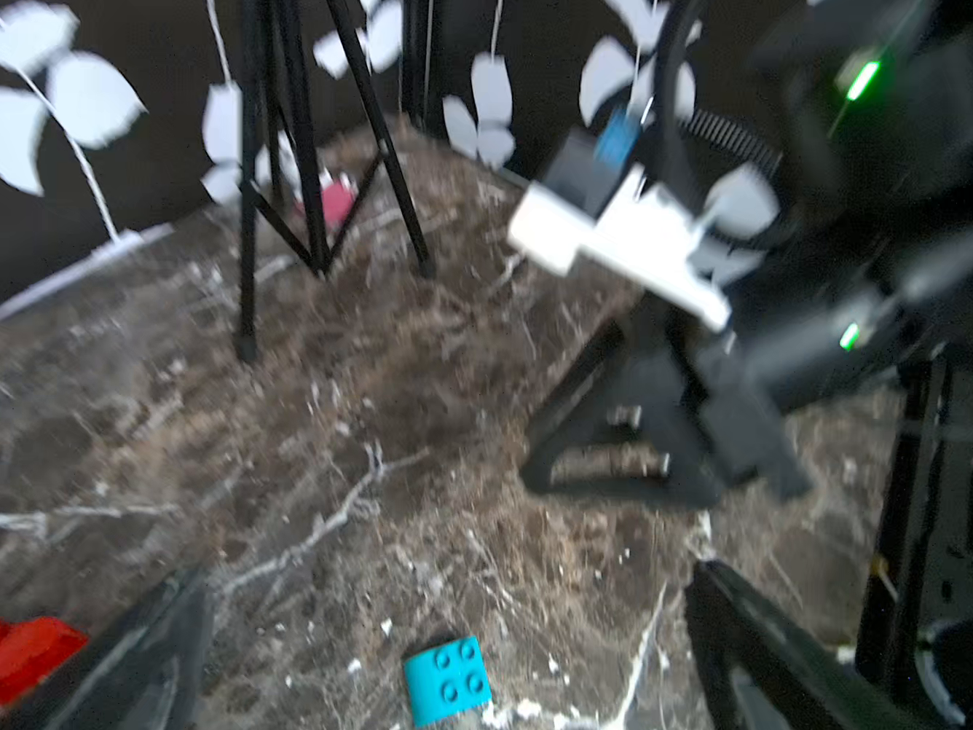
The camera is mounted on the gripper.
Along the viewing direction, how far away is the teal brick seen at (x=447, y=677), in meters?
approx. 0.300 meters
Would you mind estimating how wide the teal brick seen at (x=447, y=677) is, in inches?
approx. 1.9 inches
